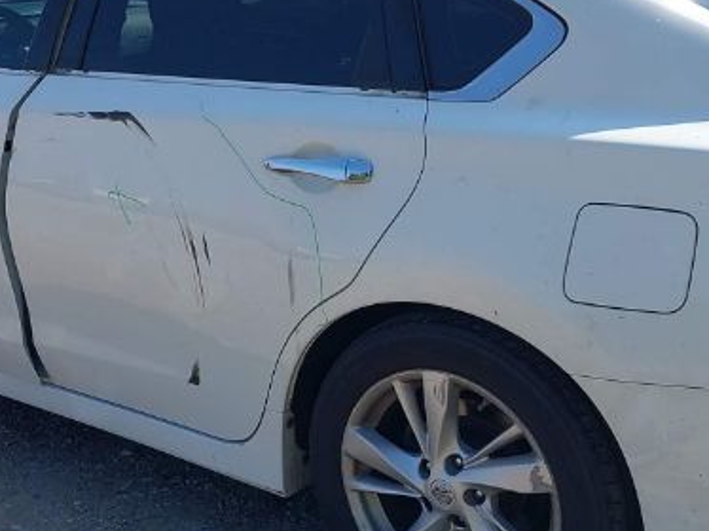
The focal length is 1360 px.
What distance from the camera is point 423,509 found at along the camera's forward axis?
308cm

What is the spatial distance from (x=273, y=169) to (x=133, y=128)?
18.0 inches

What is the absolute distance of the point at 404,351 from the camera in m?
2.89

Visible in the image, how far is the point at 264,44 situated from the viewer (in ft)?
10.6

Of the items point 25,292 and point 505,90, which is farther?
point 25,292

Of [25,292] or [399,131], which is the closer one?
[399,131]

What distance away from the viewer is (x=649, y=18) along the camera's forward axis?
2.70m

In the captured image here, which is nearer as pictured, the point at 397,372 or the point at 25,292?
the point at 397,372

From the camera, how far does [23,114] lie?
3.52 m

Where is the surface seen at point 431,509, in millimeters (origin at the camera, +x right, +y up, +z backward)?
(171, -543, -3036)

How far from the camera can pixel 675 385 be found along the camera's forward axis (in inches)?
99.3

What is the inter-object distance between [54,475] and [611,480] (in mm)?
1891

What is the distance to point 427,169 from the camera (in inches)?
111

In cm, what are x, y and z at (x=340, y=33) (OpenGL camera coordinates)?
(-3, 53, -310)

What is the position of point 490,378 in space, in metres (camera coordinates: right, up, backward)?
(0.27, -0.23, -2.76)

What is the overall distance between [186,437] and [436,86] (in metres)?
1.12

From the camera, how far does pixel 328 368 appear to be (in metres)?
3.16

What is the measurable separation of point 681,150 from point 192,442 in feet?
4.86

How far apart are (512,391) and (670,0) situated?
2.77ft

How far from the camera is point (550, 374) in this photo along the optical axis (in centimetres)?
271

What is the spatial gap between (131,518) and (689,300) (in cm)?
184
